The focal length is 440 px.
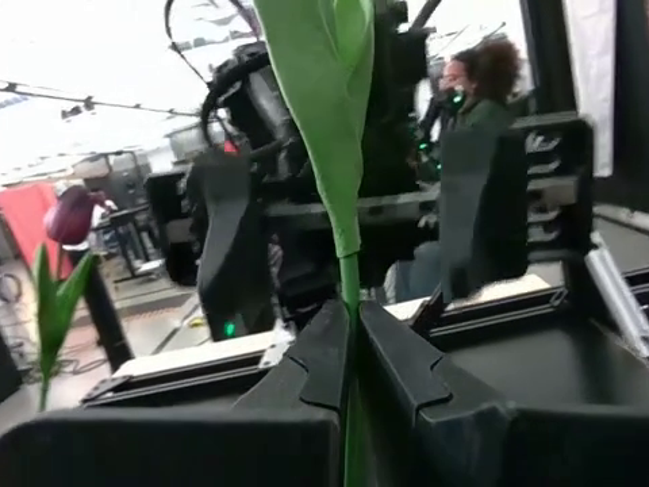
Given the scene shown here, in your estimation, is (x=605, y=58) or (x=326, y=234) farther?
(x=605, y=58)

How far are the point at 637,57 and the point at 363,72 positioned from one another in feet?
11.173

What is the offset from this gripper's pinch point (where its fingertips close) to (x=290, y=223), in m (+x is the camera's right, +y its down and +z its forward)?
(-0.022, -0.028, 0.071)

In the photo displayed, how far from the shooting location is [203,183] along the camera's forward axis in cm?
16.4

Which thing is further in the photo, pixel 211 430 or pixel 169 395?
pixel 169 395

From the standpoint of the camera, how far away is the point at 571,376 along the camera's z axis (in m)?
0.455

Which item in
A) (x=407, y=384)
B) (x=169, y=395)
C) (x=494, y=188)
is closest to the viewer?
(x=407, y=384)

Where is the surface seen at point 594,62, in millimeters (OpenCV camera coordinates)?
(1825, -1222, 2992)

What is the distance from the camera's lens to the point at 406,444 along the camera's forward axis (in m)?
0.065

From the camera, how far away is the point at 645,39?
2.606 m

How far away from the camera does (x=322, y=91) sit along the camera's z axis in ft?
0.305

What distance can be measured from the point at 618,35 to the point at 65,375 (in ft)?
14.675

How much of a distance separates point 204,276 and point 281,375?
0.065 metres

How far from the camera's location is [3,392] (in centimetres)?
305.2

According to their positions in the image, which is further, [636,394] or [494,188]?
[636,394]

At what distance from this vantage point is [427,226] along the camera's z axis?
0.174 m

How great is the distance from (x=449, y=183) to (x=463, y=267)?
0.041 meters

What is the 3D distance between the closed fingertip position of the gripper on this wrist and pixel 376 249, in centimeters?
7.9

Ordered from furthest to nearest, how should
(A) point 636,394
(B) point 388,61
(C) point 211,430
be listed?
(A) point 636,394 → (B) point 388,61 → (C) point 211,430

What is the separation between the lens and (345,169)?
97 mm

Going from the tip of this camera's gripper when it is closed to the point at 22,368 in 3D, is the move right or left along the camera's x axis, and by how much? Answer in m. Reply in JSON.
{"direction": "left", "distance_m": 2.403}

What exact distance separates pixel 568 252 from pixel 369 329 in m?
0.123

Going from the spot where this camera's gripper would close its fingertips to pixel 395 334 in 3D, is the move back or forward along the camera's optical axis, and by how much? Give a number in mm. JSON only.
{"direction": "back", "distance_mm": 26}

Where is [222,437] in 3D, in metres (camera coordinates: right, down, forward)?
(-0.008, 0.015, 0.034)

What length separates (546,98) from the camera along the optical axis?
51.0 centimetres

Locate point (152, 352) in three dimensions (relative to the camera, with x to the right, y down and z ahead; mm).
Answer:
(-1231, 776, 3077)

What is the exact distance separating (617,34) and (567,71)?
3.063m
